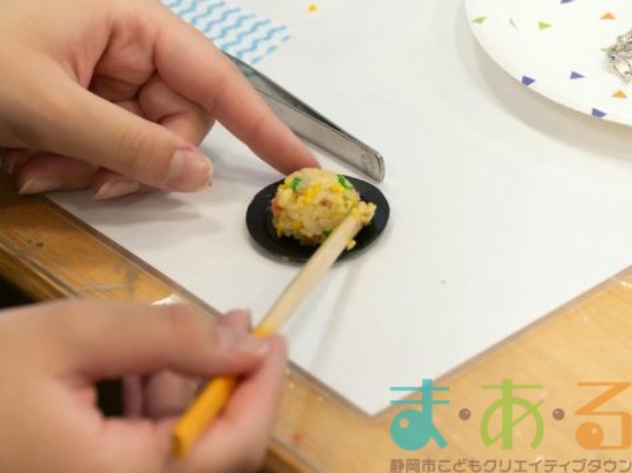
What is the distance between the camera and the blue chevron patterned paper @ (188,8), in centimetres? 64 cm.
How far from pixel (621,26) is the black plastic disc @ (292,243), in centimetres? 19 cm.
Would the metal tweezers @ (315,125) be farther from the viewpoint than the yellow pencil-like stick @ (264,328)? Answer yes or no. Yes.
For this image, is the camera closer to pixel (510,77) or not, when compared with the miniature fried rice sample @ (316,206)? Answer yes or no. No.
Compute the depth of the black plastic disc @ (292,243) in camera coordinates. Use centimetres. 51 cm.
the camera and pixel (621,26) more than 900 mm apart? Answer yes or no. No.
